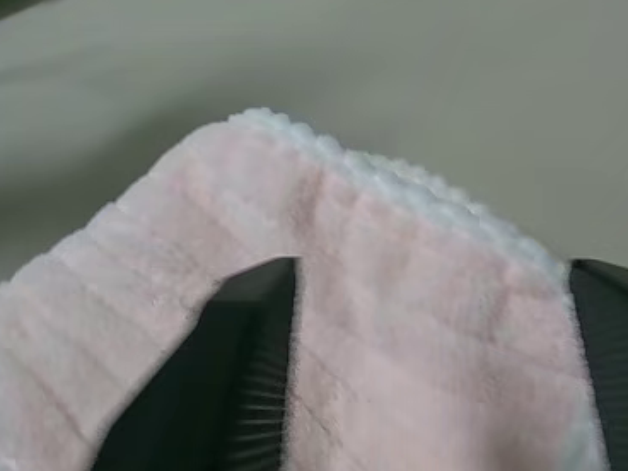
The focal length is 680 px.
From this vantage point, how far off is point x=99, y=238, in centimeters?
20.7 centimeters
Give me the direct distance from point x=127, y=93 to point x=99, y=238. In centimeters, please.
14.5 centimeters
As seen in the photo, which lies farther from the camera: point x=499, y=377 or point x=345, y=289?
Point x=345, y=289
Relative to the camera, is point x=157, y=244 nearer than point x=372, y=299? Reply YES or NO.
NO
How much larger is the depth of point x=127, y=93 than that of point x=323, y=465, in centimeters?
18.0 centimeters
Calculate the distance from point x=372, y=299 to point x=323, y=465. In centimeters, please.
4.2 centimeters
